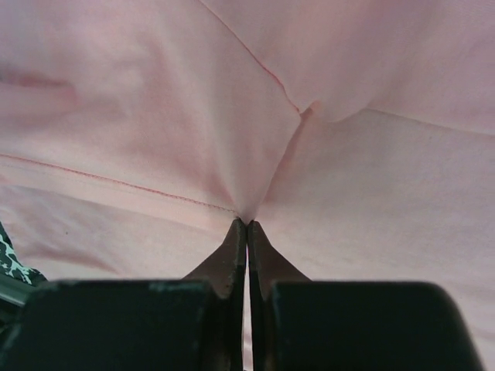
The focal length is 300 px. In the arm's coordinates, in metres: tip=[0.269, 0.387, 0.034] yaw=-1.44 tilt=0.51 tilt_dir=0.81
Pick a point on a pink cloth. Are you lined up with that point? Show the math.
Pink cloth: at (336, 120)
Going straight down, the gripper lands at: (259, 208)
Offset right in the image ≈ 0.035 m
Offset up in the image ≈ 0.052 m
Image right, in the arm's axes = (cos(yaw), sin(yaw)) = (cos(-1.44), sin(-1.44)) = (0.130, -0.991)
Image up, in the arm's axes = (-sin(yaw), cos(yaw)) = (0.991, 0.130)
Move = offset right × image right + offset up × image up = 0.035 × (0.130, -0.991) + 0.052 × (0.991, 0.130) = (0.056, -0.028) m
New position = tip + move = (0.269, 0.387) + (0.056, -0.028) = (0.325, 0.359) m
Length of the move = √(0.056² + (-0.028)²) = 0.063 m
Lined up (within 0.02 m)? 0.063 ≥ 0.02, so no
